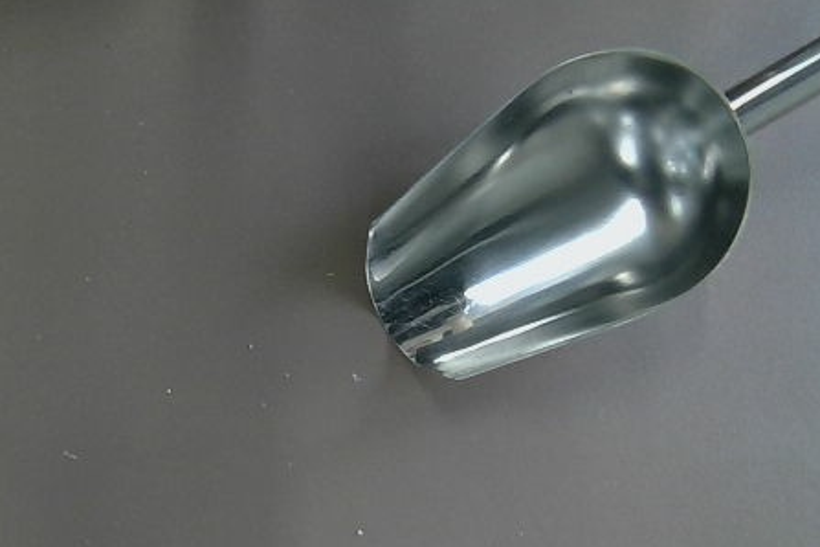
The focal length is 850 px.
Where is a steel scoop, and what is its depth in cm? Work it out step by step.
Position in the image: (593, 200)
Opposite edges: (594, 53), (740, 228)
Size in pixels = sqrt((740 - 594)^2 + (228 - 53)^2) = 228 px
Actual size ≈ 8.2 cm
Depth = focal length * actual size / size in pixels = 850 * 8.2 / 228 = 30.6 cm
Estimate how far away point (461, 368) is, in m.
0.328
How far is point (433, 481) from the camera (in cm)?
33.8
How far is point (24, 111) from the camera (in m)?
0.344
